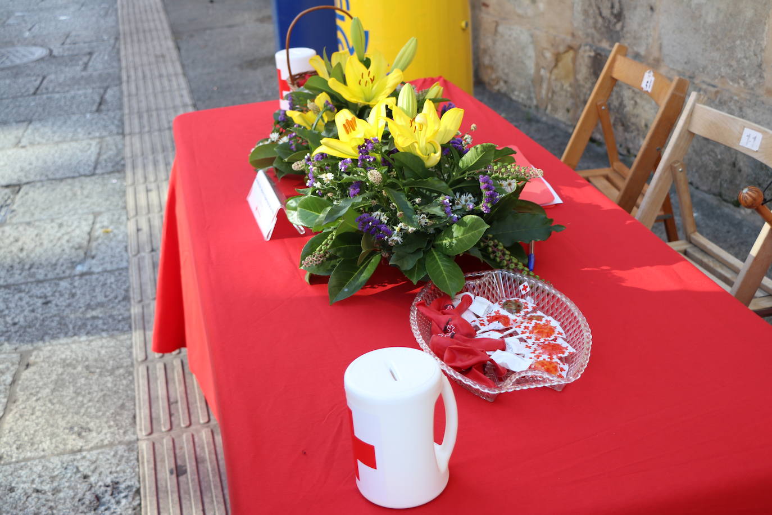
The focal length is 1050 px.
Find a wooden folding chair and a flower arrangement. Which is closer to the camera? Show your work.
Wooden folding chair: pixel (652, 145), depth ~ 246.5 cm
Flower arrangement: pixel (394, 178), depth ~ 172.0 cm
Comparison: 172.0 < 246.5
Closer to the camera: flower arrangement
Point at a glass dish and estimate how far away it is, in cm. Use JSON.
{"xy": [499, 293], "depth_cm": 175.6}
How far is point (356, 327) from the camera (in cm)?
172.4
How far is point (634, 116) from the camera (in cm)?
353.3
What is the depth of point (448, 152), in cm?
175.4
